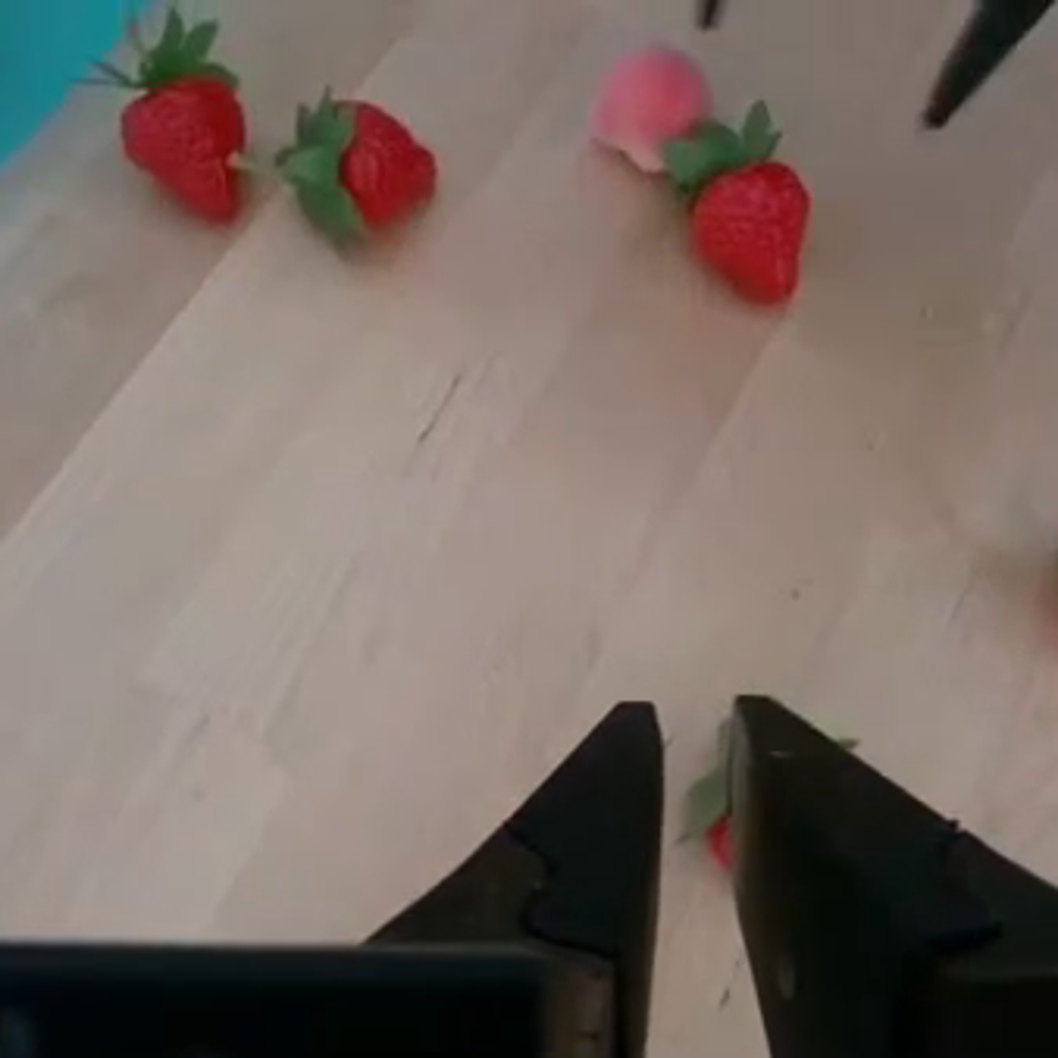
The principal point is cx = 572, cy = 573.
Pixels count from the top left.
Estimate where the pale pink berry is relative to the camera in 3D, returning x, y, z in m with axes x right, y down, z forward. 0.021, -0.128, 0.278
